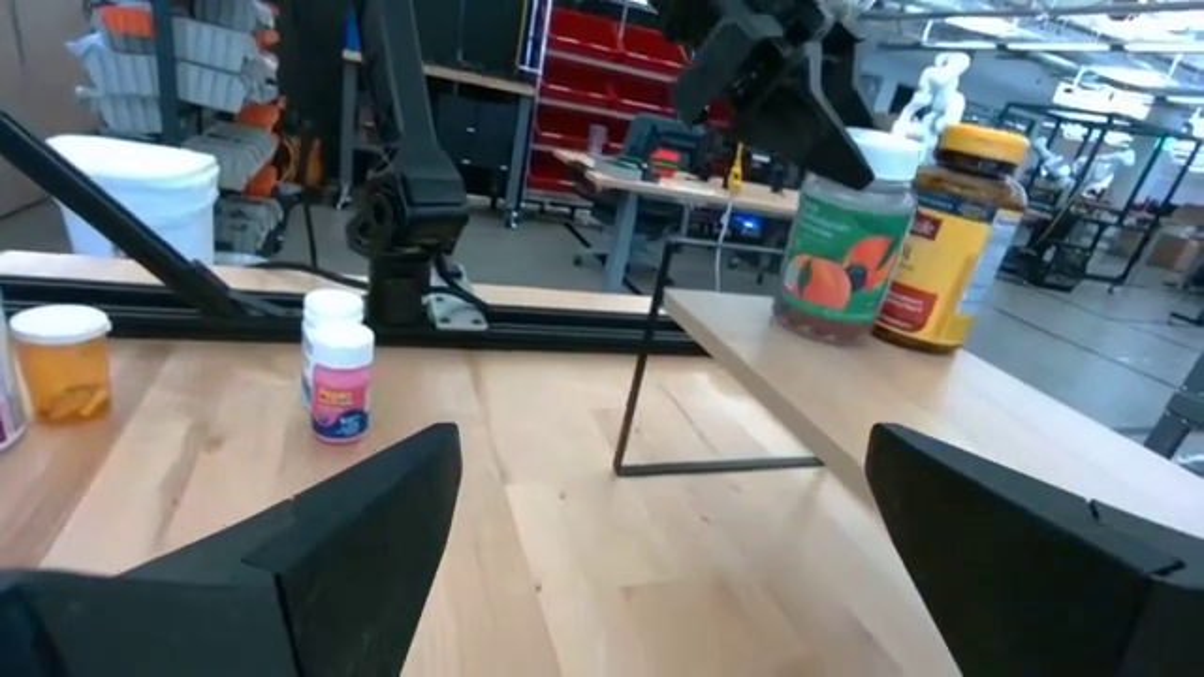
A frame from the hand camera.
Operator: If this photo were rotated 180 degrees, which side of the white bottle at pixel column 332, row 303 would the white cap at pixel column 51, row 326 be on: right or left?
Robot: right
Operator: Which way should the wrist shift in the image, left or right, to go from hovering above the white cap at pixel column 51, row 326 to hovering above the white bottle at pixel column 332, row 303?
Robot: right
